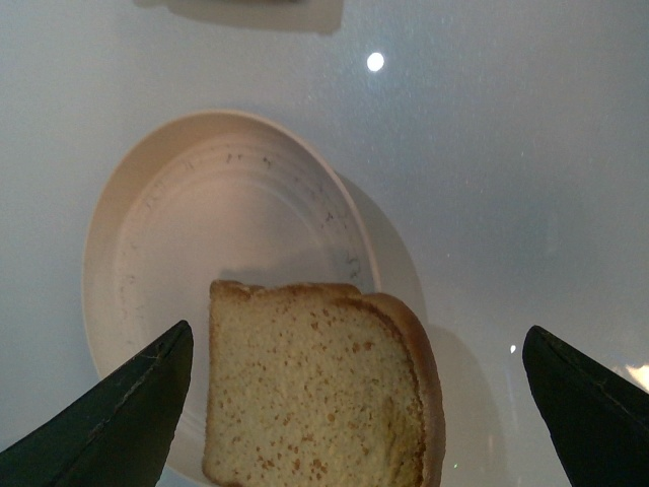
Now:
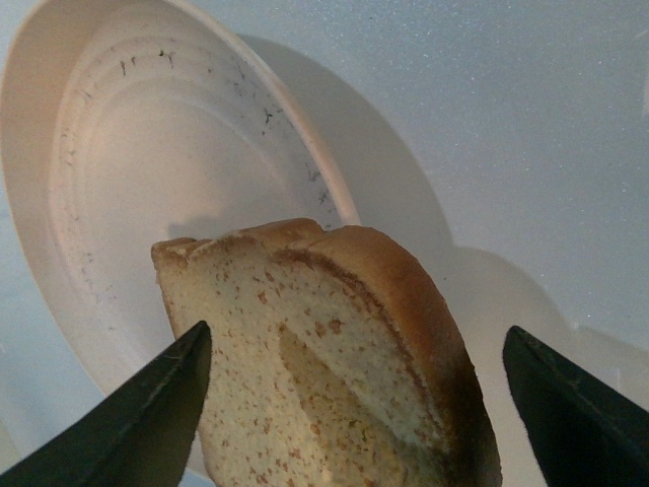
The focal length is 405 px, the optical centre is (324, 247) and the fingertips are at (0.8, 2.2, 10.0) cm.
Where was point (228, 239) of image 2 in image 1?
[298, 286]
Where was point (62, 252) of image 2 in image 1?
[112, 269]
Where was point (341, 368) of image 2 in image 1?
[364, 372]
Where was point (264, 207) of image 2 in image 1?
[306, 272]
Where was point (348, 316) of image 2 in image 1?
[379, 339]
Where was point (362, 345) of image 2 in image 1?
[383, 357]
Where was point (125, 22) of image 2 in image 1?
[247, 135]
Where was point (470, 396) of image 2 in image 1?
[438, 394]
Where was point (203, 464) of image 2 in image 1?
[200, 463]
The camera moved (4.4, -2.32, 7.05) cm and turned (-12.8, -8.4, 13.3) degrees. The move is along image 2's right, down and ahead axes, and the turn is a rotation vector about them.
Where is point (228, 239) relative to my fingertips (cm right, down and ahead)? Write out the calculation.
Same point in image 1: (298, 286)
Lens distortion: small
Corrected for the turn = (298, 286) rotated by (12.8, 8.4, -13.3) degrees = (356, 194)
Shift in x = 356 - 228 = 128 px
Pixels from centre = 356 - 324 = 32 px
Depth = (focal length · move right - pixels from centre · move ahead) / shift = (405 · 4.4 - 32 · 7.05) / 128 = (1782 - 225.6) / 128 = 1556.4 / 128 = 12.2 cm
Right of the camera = (x - centre x) · depth / focal length = (228 - 324) · 12.2 / 405 = -2.9 cm
Down from the camera = (y - centre y) · depth / focal length = (239 - 247) · 12.2 / 405 = -0.2 cm
From the fingertips = (right, down, depth) - fingertips = (-2.9, -0.2, 12.2) - (0.8, 2.2, 10.0) = (-3.7, -2.4, 2.2) cm
If I closed now, would that point be between the fingertips? no
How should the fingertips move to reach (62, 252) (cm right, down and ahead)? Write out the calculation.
Same point in image 1: (112, 269)
Lens distortion: small
Corrected for the turn = (112, 269) rotated by (12.8, 8.4, -13.3) degrees = (182, 219)
Shift in x = 182 - 62 = 120 px
Pixels from centre = 182 - 324 = -142 px
Depth = (focal length · move right - pixels from centre · move ahead) / shift = (405 · 4.4 - (-142) · 7.05) / 120 = (1782 - (-1001.1)) / 120 = 2783.1 / 120 = 23.2 cm
Right of the camera ≈ -15.2 cm
Down from the camera ≈ 0.2 cm
From the fingertips = (right, down, depth) - fingertips = (-15.2, 0.2, 23.2) - (0.8, 2.2, 10.0) = (-16.0, -2.0, 13.2) cm
If I closed now, would that point be between the fingertips? no
